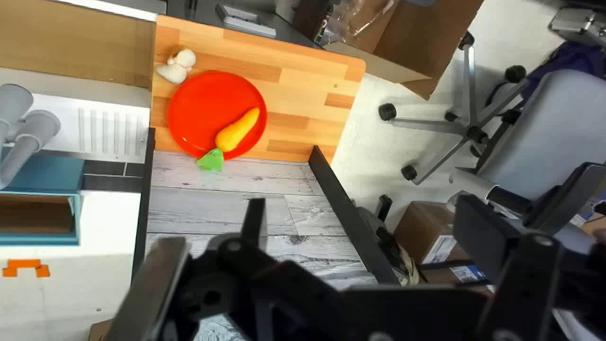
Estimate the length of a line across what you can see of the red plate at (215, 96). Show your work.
Actual span ≈ 18.0 cm
Opposite edges: (167, 113), (266, 117)
Span in pixels = √((266 - 167)² + (117 - 113)²) = 99 px
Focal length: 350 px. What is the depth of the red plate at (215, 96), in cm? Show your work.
Depth = focal length · actual span / span in pixels = 350 · 18.0 / 99 = 63.6 cm
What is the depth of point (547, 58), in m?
1.446
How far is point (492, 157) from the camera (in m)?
1.028
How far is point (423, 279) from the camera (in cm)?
151.6
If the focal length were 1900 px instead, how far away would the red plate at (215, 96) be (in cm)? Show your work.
Depth = focal length · actual span / span in pixels = 1900 · 18.0 / 99 = 345.5 cm
